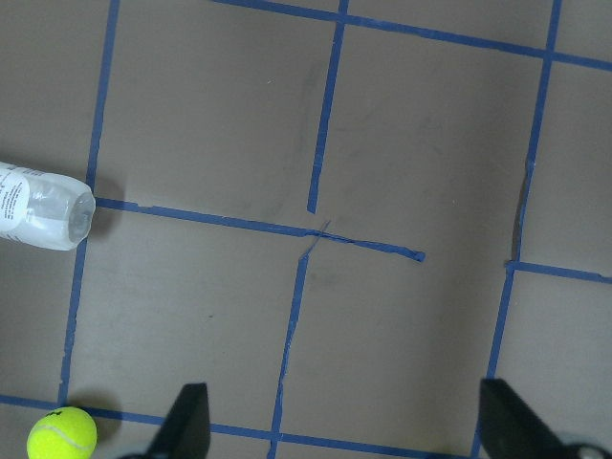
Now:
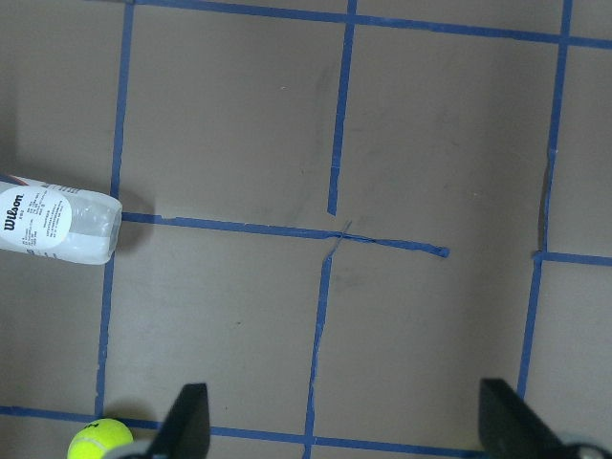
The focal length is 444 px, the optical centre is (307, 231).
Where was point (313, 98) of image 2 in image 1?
[299, 94]
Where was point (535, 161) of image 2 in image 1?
[513, 172]
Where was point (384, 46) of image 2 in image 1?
[373, 48]
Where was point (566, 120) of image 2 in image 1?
[546, 133]
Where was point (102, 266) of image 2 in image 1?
[73, 251]
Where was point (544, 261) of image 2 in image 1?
[516, 271]
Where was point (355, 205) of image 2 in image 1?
[334, 204]
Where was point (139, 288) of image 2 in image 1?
[110, 276]
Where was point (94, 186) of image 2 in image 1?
[68, 171]
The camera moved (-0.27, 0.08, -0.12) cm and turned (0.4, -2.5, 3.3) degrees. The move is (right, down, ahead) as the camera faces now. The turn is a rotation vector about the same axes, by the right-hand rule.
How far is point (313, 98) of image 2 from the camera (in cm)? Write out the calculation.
Same point in image 1: (299, 94)
Lens distortion: small
Corrected for the turn = (299, 94) rotated by (-0.4, 2.5, -3.3) degrees = (311, 98)
Disparity in x = 311 − 313 = -2 px, too small to triangulate
Depth by eye ≈ 49.0 cm
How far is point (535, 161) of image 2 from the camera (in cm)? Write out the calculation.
Same point in image 1: (513, 172)
Lens distortion: small
Corrected for the turn = (513, 172) rotated by (-0.4, 2.5, -3.3) degrees = (533, 161)
Disparity in x = 533 − 535 = -2 px, too small to triangulate
Depth by eye ≈ 49.3 cm
